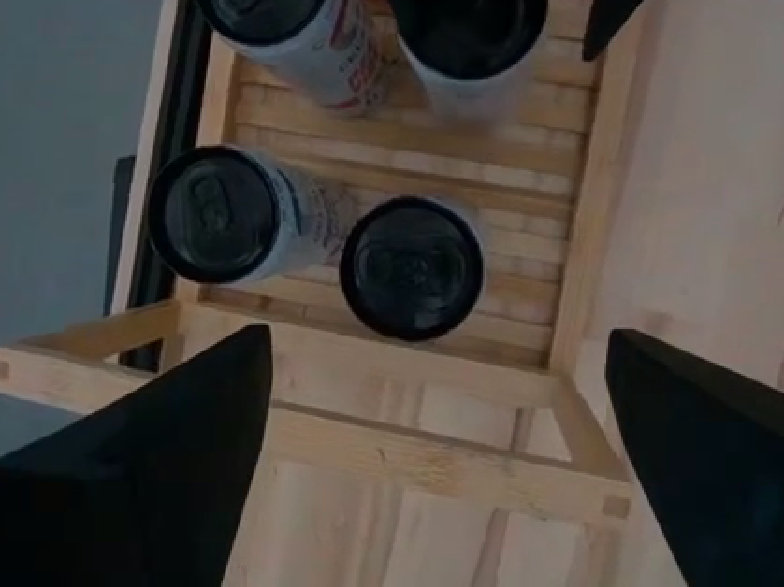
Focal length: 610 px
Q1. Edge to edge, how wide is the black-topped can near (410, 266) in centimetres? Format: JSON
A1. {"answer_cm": 5.5}

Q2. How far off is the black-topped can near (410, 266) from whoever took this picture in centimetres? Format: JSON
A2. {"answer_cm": 22.8}

